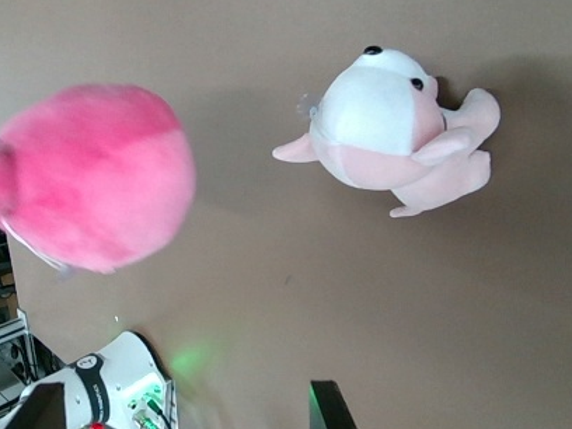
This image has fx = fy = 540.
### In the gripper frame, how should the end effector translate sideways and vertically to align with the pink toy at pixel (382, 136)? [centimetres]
You'd move 13.3 cm to the right and 8.0 cm up.

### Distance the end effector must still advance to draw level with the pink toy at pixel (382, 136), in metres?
Roughly 0.251 m.

